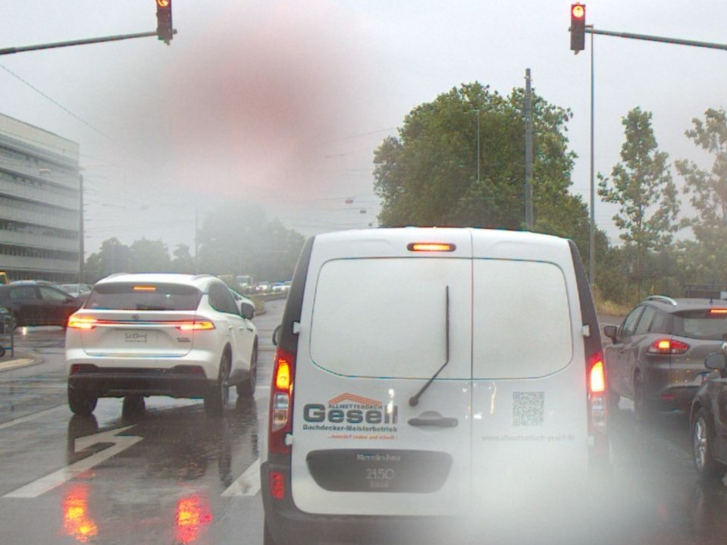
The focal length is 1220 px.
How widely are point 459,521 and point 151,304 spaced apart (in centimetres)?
927

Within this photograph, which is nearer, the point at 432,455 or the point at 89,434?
the point at 432,455

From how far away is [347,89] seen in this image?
19.3 feet

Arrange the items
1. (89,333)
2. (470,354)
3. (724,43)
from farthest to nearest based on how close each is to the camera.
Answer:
(724,43) → (89,333) → (470,354)

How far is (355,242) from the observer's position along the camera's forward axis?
585 centimetres

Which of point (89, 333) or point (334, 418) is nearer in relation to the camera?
point (334, 418)

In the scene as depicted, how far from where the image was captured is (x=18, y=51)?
23500mm

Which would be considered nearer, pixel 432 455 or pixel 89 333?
pixel 432 455

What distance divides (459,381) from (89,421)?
9501 mm

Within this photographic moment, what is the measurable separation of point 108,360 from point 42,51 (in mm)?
10828

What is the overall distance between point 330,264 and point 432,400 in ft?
2.58

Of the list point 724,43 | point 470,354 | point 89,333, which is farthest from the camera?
point 724,43

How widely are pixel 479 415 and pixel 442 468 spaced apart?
0.30m

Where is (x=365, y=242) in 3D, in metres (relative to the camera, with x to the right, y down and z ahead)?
(0.01, -0.13, 5.84)

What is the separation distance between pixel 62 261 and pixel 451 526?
9.38 meters

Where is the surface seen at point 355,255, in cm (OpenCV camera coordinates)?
(-4, -7, 584)

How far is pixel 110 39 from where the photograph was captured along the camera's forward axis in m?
23.4

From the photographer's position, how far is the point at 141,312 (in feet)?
47.2

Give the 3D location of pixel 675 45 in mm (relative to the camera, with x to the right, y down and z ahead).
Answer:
(5968, -4155, 23059)

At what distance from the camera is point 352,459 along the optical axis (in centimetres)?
575

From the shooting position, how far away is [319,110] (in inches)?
225

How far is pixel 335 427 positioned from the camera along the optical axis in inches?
227

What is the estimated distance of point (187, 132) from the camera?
14346 mm
